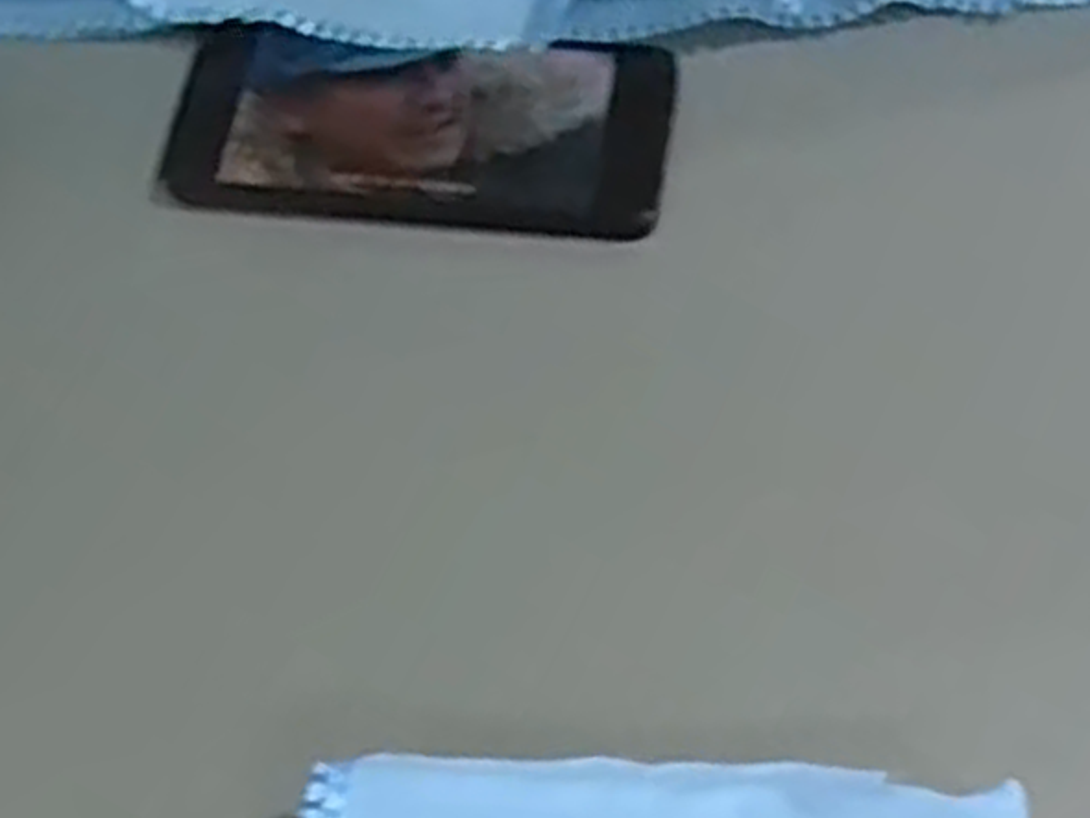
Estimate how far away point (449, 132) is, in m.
0.478
